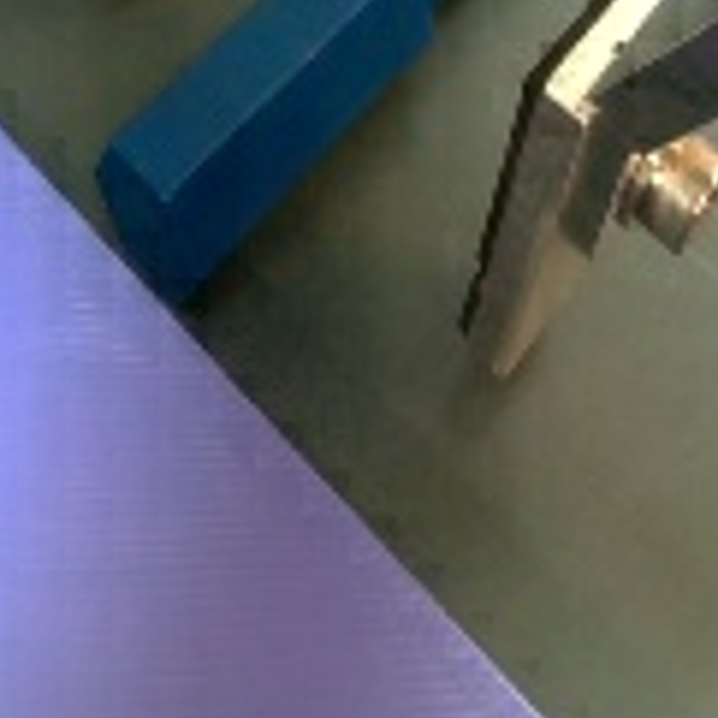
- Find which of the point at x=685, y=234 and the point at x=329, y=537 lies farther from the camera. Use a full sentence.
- In terms of distance to the camera, between the point at x=685, y=234 and the point at x=329, y=537 the larger belongs to the point at x=685, y=234.
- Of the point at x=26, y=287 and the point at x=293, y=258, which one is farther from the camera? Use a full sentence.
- From the camera's viewpoint, the farther of the point at x=293, y=258 and the point at x=26, y=287 is the point at x=293, y=258.
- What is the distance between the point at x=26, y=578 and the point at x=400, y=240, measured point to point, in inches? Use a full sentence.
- The estimated distance from the point at x=400, y=240 to the point at x=26, y=578 is 3.7 in.
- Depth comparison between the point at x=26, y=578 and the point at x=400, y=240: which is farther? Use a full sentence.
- Of the point at x=26, y=578 and the point at x=400, y=240, the camera is farther from the point at x=400, y=240.
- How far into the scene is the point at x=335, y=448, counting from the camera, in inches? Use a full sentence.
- The distance between the camera and the point at x=335, y=448 comes out to 5.3 in.
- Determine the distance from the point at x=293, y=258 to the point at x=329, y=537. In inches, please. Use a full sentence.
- The distance of the point at x=293, y=258 from the point at x=329, y=537 is about 3.2 in.
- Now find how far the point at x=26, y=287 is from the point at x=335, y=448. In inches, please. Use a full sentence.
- The straight-line distance between the point at x=335, y=448 and the point at x=26, y=287 is 2.6 in.
